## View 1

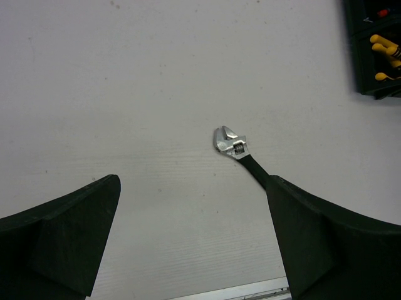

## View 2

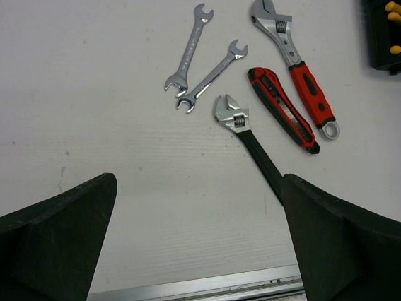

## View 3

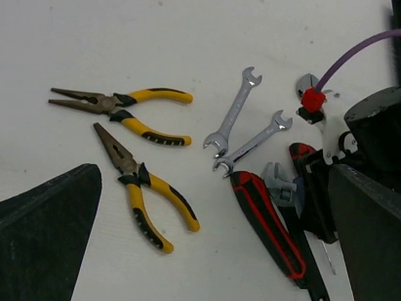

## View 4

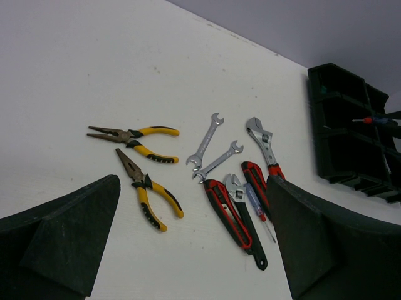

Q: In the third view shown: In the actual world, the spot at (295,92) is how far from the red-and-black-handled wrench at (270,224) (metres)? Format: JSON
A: {"value_m": 0.215}
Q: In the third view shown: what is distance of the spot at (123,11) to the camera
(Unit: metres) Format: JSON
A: {"value_m": 0.496}
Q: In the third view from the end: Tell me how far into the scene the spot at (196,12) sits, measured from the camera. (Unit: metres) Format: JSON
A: {"value_m": 0.414}
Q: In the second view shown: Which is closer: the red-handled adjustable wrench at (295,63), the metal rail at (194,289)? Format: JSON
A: {"value": "metal rail"}
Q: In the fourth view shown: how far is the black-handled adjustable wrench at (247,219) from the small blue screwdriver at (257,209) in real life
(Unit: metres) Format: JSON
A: {"value_m": 0.036}
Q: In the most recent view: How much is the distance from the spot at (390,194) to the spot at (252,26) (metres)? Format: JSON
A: {"value_m": 0.605}
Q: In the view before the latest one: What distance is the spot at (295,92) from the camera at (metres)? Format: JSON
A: {"value_m": 0.563}
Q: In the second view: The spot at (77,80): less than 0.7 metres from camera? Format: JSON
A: {"value": true}
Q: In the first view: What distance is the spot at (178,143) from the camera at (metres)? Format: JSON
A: {"value_m": 0.372}
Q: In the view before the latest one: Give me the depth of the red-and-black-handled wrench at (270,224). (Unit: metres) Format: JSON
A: {"value_m": 0.455}
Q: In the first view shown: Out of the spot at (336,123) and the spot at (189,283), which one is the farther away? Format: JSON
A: {"value": "spot at (336,123)"}
